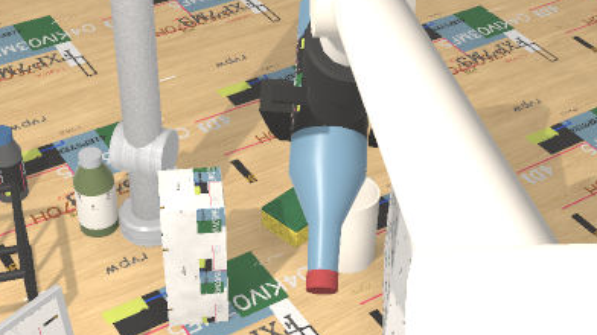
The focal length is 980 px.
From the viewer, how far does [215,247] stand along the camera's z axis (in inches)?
45.67

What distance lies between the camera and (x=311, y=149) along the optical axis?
930 millimetres

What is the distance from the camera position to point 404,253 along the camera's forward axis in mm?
1077

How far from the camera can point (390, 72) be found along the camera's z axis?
0.481 m

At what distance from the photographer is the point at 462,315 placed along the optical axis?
0.898ft

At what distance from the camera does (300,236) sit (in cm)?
134.1
